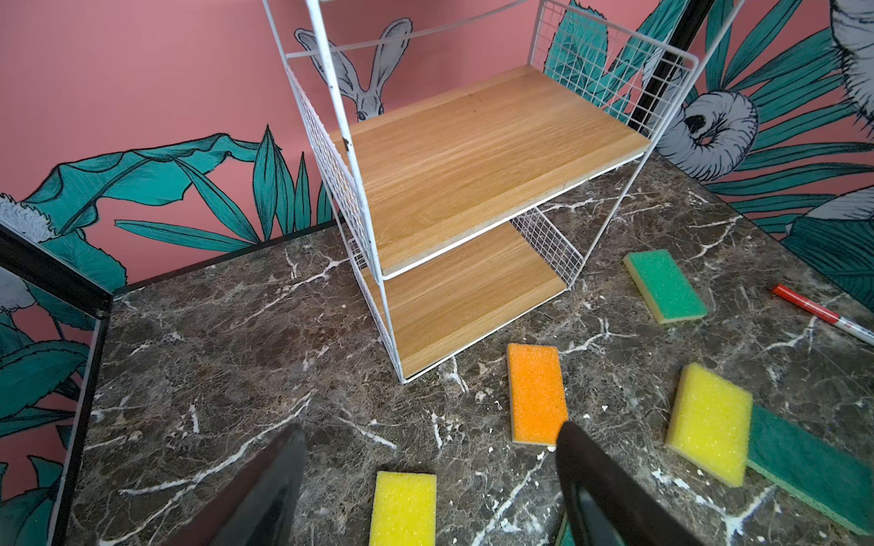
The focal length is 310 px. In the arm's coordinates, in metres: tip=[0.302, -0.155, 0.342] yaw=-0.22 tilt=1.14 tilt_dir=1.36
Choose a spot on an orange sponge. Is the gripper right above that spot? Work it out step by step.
Orange sponge: pixel (538, 408)
Going straight down, the gripper lands at: (433, 502)
Error right in the image: about 0.135 m
Error up in the image: about 0.089 m
Image right, in the arm's axes = (cos(yaw), sin(yaw)) = (cos(-0.22), sin(-0.22)) = (0.976, -0.218)
Image up, in the arm's axes = (-sin(yaw), cos(yaw)) = (0.218, 0.976)
Move = error right * image right + error up * image up = 0.135 * (0.976, -0.218) + 0.089 * (0.218, 0.976) = (0.151, 0.057) m
New position = tip + move = (0.302, -0.155) + (0.151, 0.057) = (0.453, -0.098) m
Length of the move = sqrt(0.151^2 + 0.057^2) = 0.161 m
Lined up (within 0.02 m)? 0.161 >= 0.02, so no
